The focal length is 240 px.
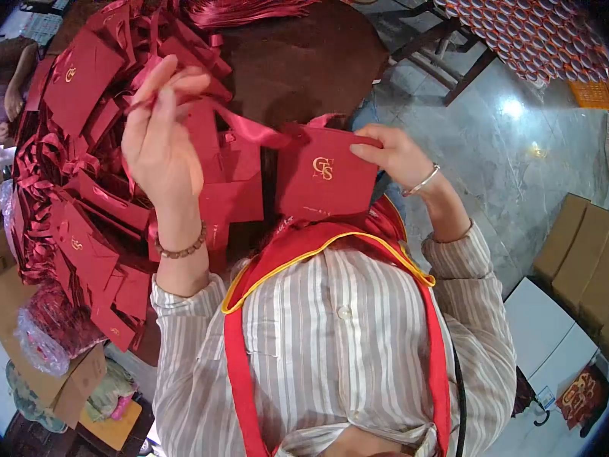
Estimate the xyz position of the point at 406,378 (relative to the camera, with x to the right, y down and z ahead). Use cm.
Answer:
(7.9, 11.5, 14.1)

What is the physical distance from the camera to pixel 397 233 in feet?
1.365

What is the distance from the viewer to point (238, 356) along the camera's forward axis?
0.531 ft

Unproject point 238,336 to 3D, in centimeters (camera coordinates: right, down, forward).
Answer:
(-5.4, 8.9, 17.4)

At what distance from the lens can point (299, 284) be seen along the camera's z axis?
18.6cm

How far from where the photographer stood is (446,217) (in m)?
0.254

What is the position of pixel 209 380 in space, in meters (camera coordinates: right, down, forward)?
(-0.084, 0.136, 0.164)

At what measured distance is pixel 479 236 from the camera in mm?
251

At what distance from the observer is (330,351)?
15.5cm

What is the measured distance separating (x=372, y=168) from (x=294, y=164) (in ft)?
0.347

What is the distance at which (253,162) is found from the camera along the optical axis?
1.048 feet

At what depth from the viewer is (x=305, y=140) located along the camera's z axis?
0.965 ft

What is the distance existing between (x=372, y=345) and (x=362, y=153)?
210 mm

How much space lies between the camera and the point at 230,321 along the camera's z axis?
18.9cm
